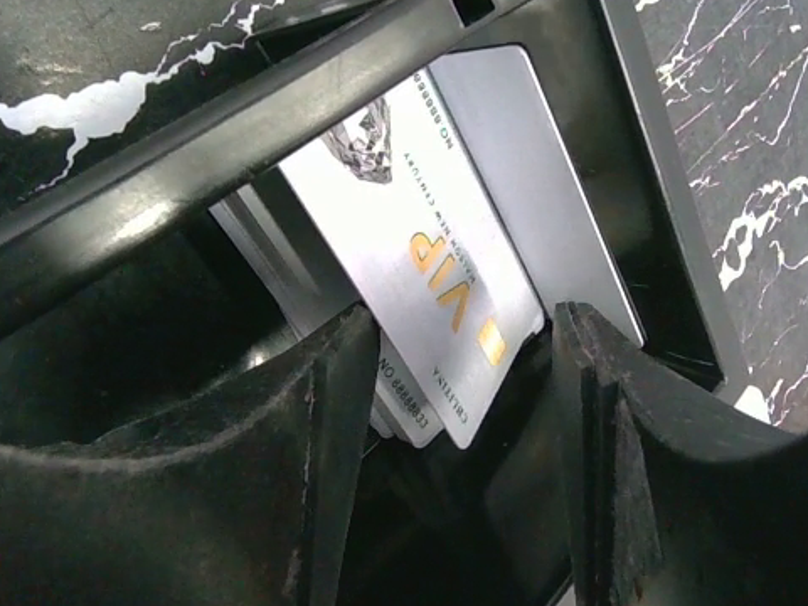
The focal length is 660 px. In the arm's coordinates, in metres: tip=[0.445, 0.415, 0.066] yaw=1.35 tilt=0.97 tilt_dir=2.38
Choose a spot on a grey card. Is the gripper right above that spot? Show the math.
Grey card: pixel (541, 179)
Going straight down, the gripper lands at: (435, 303)
Gap right in the picture: about 0.019 m
Gap up in the picture: about 0.030 m
Picture right, in the arm's axes = (cos(yaw), sin(yaw)) = (cos(1.35), sin(1.35)) = (0.219, 0.976)
Picture up, in the arm's axes = (-sin(yaw), cos(yaw)) = (-0.976, 0.219)
Move = gap right * picture right + gap up * picture up = 0.019 * (0.219, 0.976) + 0.030 * (-0.976, 0.219) = (-0.025, 0.025) m
Goal = tip + move = (0.445, 0.415) + (-0.025, 0.025) = (0.420, 0.440) m
Length of the move = sqrt((-0.025)^2 + 0.025^2) = 0.035 m
Lined up (within 0.02 m)? 0.035 >= 0.02, so no
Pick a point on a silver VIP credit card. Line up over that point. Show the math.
Silver VIP credit card: pixel (408, 231)
Going straight down, the gripper lands at: (435, 303)
Gap right in the picture: about -0.008 m
Gap up in the picture: about 0.018 m
Picture right, in the arm's axes = (cos(yaw), sin(yaw)) = (cos(1.35), sin(1.35)) = (0.219, 0.976)
Picture up, in the arm's axes = (-sin(yaw), cos(yaw)) = (-0.976, 0.219)
Move = gap right * picture right + gap up * picture up = -0.008 * (0.219, 0.976) + 0.018 * (-0.976, 0.219) = (-0.019, -0.004) m
Goal = tip + move = (0.445, 0.415) + (-0.019, -0.004) = (0.426, 0.411) m
Length of the move = sqrt((-0.019)^2 + (-0.004)^2) = 0.019 m
Lined up before the move (within 0.02 m)? 0.019 < 0.02, so yes
